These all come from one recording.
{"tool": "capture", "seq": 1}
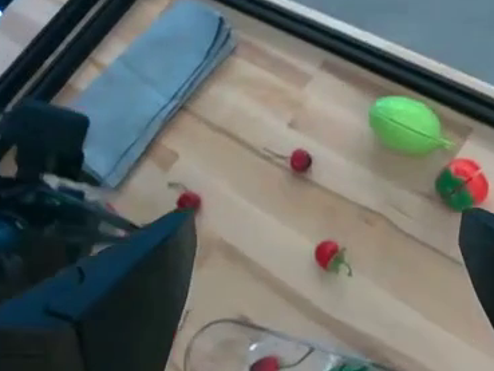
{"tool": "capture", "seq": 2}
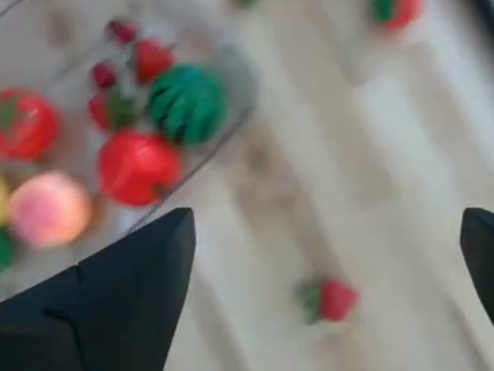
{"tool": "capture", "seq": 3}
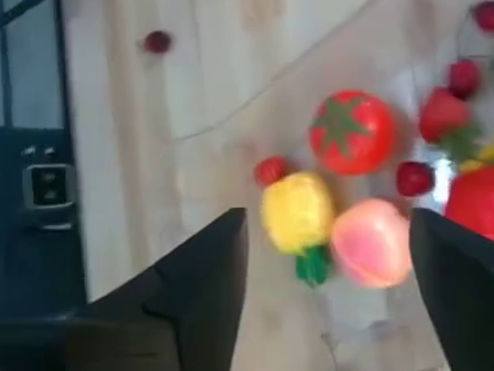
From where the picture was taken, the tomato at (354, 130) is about 25.7 centimeters away.
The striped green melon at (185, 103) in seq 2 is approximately 5.4 centimeters in width.
